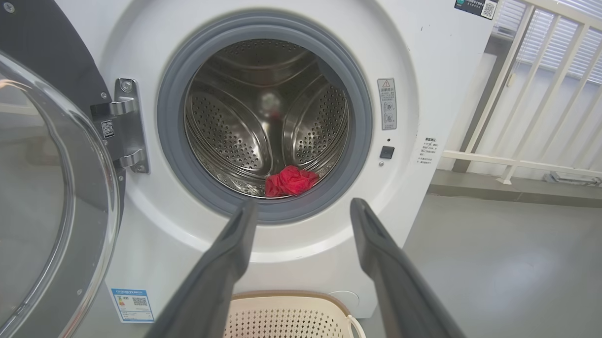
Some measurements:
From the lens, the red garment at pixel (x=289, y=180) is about 483 mm away.
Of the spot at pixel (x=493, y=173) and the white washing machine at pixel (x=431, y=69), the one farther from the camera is the spot at pixel (x=493, y=173).
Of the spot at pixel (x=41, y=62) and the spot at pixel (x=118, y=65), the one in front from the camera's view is the spot at pixel (x=41, y=62).
